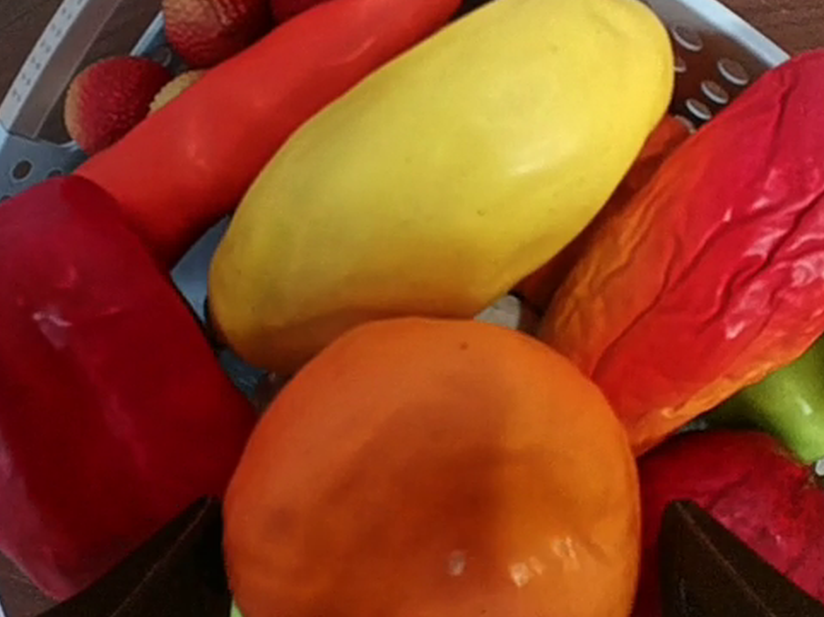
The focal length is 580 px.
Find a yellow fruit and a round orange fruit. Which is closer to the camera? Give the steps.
Yellow fruit: pixel (443, 161), depth ≈ 9.6 cm
Round orange fruit: pixel (429, 486), depth ≈ 7.2 cm
Comparison: 7.2 < 9.6
Answer: round orange fruit
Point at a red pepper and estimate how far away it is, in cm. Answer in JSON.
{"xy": [57, 375], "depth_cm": 8.1}
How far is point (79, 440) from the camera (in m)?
0.084
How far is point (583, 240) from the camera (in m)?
0.121
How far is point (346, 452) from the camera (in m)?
0.073
